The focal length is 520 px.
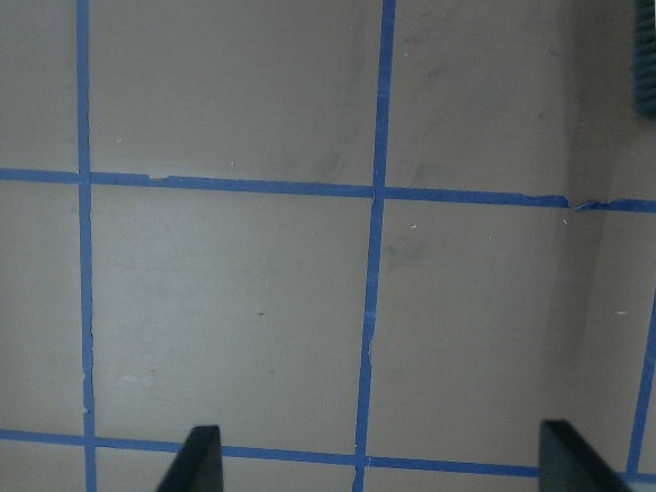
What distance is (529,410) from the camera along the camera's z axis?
44.6 centimetres

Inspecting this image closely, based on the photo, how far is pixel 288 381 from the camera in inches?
17.98

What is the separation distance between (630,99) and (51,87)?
0.46 meters

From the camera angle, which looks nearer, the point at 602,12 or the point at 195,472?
the point at 195,472

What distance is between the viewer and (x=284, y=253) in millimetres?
438

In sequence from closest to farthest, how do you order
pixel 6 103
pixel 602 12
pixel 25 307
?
1. pixel 602 12
2. pixel 6 103
3. pixel 25 307

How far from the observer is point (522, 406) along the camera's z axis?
0.45 metres

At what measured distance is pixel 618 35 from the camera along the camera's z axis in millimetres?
391

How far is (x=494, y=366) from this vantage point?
44.2 cm

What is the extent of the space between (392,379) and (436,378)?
0.124 feet

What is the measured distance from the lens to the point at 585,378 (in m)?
0.44

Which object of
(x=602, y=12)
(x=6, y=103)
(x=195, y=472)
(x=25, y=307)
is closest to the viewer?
(x=195, y=472)

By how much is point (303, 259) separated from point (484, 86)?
20.1cm

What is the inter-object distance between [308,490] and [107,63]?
404 millimetres

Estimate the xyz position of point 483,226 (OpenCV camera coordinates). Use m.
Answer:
(0.127, -0.016, 0.423)

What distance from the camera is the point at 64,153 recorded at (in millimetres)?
436

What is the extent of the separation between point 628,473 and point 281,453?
306mm

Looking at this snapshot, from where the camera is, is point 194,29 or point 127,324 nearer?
point 194,29

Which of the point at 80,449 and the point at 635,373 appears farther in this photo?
the point at 80,449

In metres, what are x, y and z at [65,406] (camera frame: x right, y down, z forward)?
(-0.236, 0.145, 0.476)

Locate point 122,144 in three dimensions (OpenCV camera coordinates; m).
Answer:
(-0.169, -0.083, 0.432)

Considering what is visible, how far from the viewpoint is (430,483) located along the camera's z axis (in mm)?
464

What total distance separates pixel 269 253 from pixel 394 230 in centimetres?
10.6
